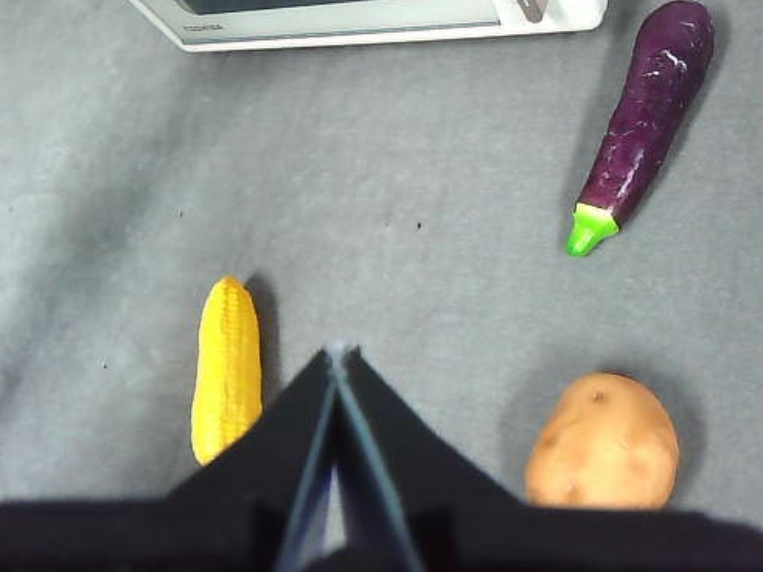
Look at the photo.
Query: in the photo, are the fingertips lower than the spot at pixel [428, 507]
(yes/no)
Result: No.
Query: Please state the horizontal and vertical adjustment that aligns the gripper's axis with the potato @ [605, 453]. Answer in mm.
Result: Right 122 mm; down 143 mm.
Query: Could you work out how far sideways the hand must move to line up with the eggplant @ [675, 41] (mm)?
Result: Right 193 mm.
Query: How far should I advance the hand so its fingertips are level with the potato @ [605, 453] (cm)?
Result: 15.2 cm.
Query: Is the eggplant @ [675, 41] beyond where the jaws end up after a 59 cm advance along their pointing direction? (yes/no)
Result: No.
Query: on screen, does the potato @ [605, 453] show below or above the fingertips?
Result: Below.
